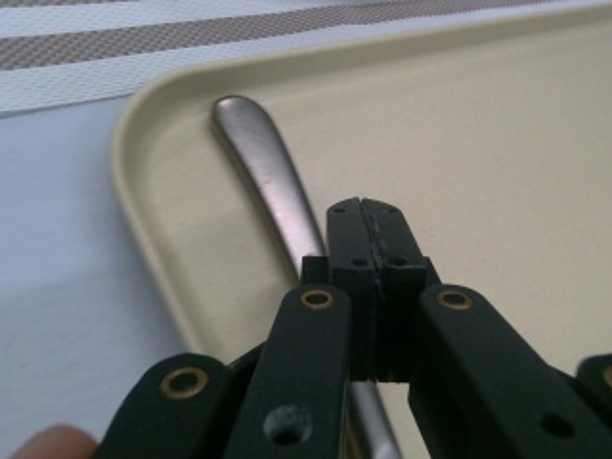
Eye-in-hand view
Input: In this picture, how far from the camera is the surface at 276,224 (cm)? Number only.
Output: 12.0
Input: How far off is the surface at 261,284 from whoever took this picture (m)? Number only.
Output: 0.114
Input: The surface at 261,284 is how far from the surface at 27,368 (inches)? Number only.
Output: 2.2
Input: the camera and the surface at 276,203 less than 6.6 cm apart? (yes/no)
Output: No.
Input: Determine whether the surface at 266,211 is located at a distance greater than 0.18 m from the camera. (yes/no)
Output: No.
